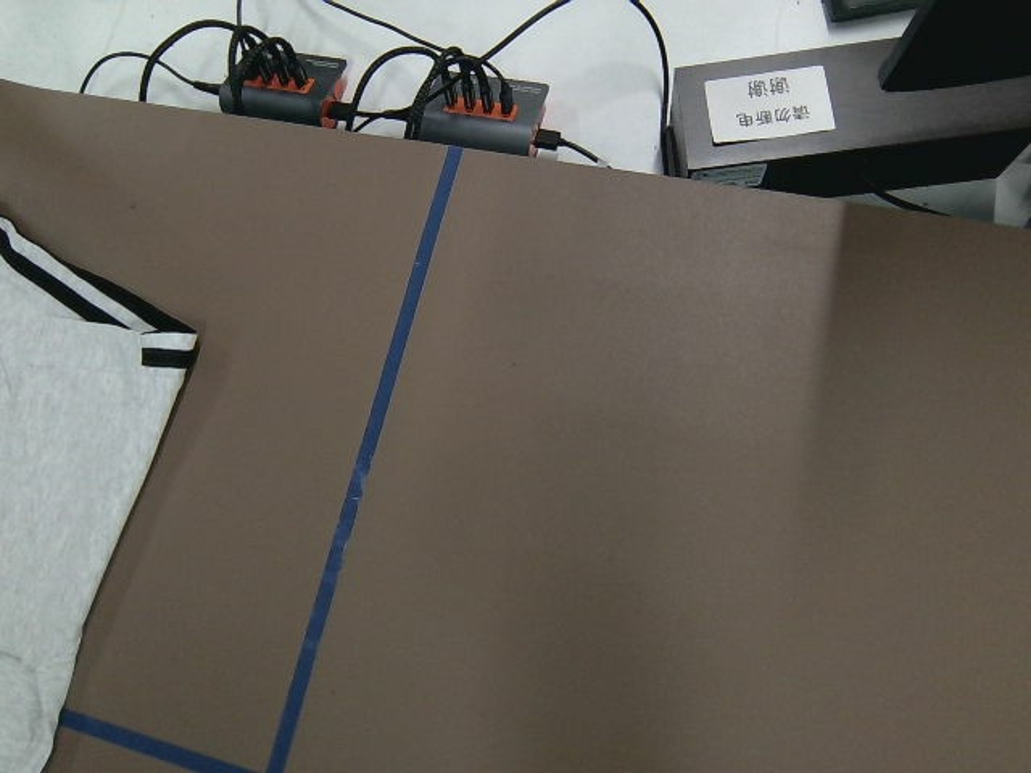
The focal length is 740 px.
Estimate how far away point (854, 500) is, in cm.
40.8
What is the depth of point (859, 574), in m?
0.398
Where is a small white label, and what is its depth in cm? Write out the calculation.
Position in the image: (785, 103)
Edge pixels: (710, 114), (828, 97)
Apparent size = √((828 − 710)² + (114 − 97)²) = 119 px
True size ≈ 7.8 cm
Depth = focal length × true size ÷ apparent size = 740 × 7.8 ÷ 119 = 48.5 cm
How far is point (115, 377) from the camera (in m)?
0.480
